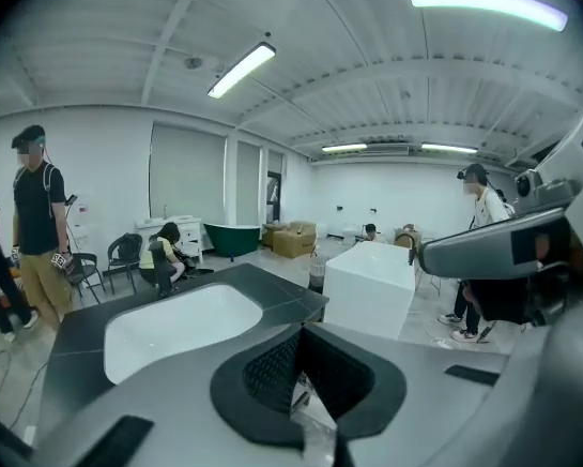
Estimate the camera's range to the spot at pixel (274, 314). About 0.43m
Along the optical axis, what's the offset from the spot at pixel (271, 247) to the spot at pixel (349, 172)? About 1.17m
does the spot at pixel (368, 176) exceed 2m in distance from the camera Yes
How distant is the spot at pixel (163, 132) from the spot at pixel (274, 314)? About 3.59m
How far is it from the spot at pixel (163, 268) over to the spot at pixel (384, 235)? About 5.22m
Looking at this photo, would you say the spot at pixel (163, 132) is nearer to the camera than the spot at pixel (163, 268)? No
